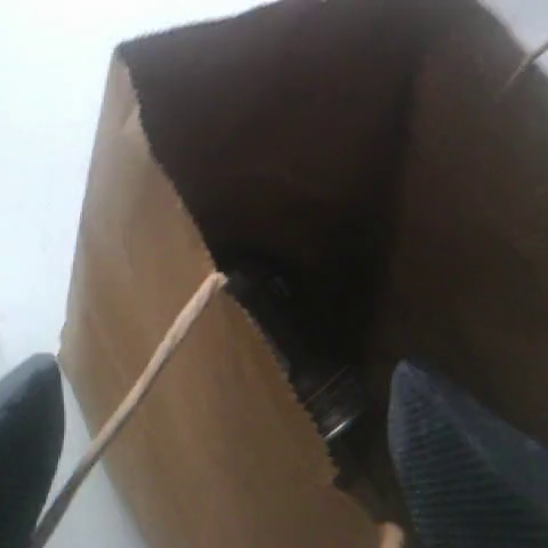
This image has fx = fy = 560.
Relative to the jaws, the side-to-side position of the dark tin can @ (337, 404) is 2.0 centimeters to the right.
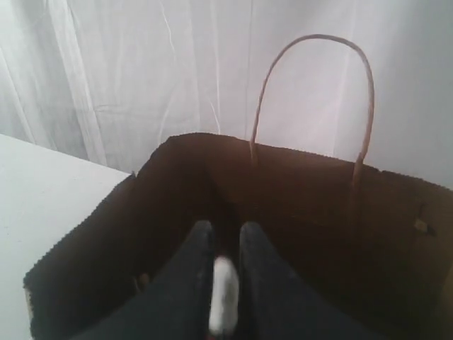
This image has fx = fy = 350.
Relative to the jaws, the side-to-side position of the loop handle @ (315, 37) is 13.3 centimeters to the right.
